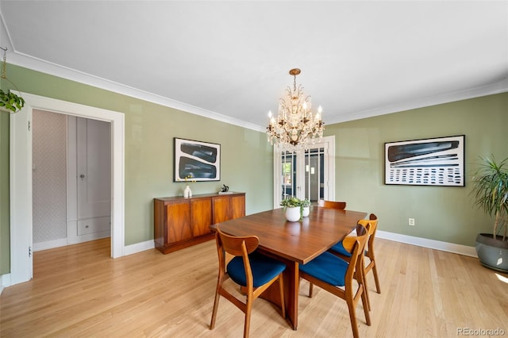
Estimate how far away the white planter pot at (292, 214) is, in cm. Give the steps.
Endpoints: (284, 214), (301, 214)
Physical size ≈ 17.4 cm
Size in pixels = 301 - 284 = 17 px
Focal length ≈ 190 px
Depth = focal length · physical size / size in pixels = 190 · 17.4 / 17 = 194.5 cm
